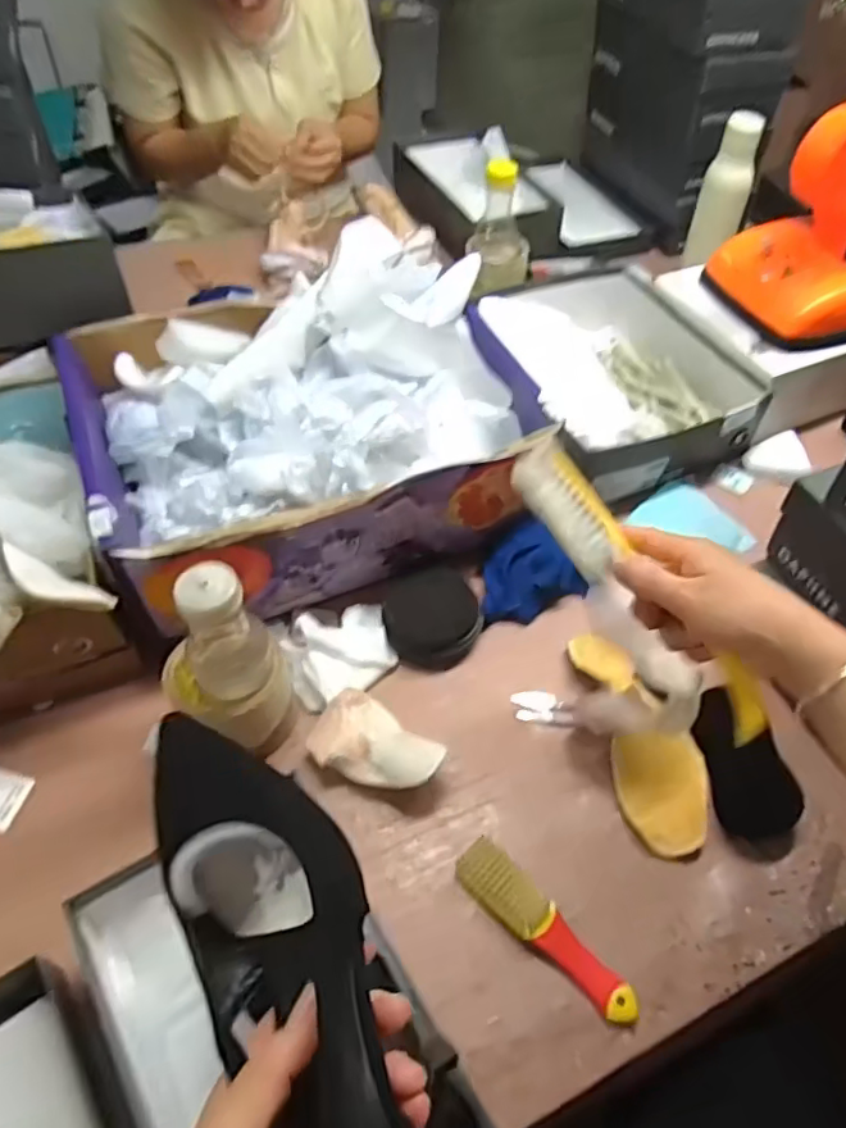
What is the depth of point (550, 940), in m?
0.513
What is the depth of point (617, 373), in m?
0.829
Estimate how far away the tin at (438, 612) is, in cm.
68.2
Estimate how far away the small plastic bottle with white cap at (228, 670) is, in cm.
54.3
